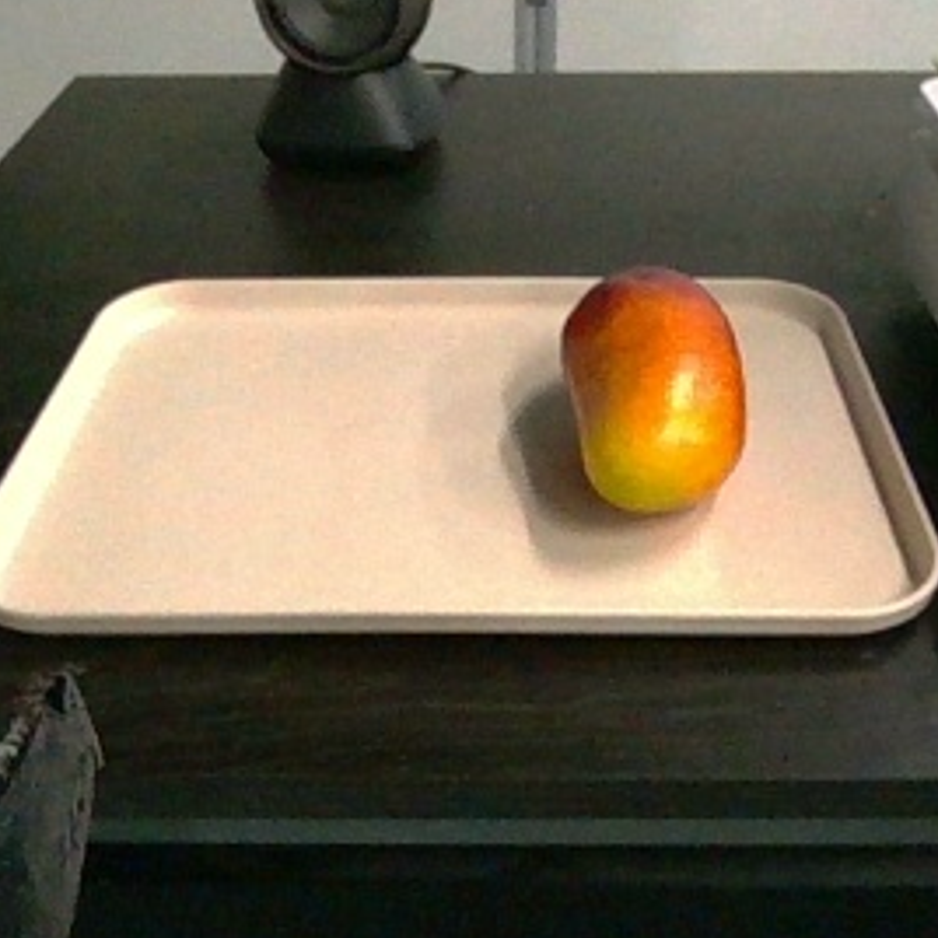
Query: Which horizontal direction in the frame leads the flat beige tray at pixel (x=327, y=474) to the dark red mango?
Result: right
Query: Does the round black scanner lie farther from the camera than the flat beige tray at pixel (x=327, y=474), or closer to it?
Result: farther
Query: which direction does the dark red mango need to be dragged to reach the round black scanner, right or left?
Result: left
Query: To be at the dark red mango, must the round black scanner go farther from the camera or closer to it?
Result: closer
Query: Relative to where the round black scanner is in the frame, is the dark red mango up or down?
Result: down
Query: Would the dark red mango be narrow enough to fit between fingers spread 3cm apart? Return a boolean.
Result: false
